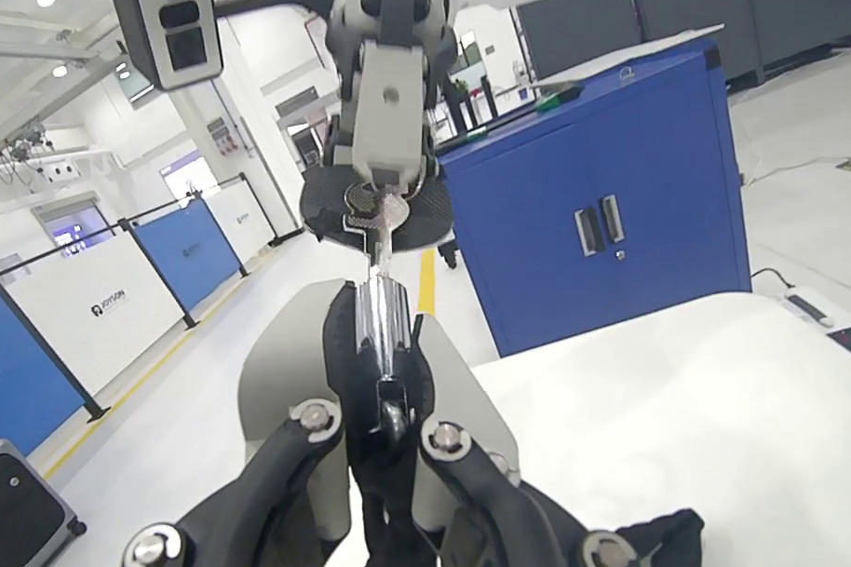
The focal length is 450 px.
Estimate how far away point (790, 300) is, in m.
1.243
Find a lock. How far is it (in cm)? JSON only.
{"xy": [385, 320], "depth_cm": 13.1}
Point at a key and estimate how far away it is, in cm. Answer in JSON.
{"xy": [378, 208], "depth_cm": 15.3}
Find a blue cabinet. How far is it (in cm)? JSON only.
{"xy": [603, 180], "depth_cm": 97.4}
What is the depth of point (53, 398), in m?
2.904
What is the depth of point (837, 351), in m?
0.366
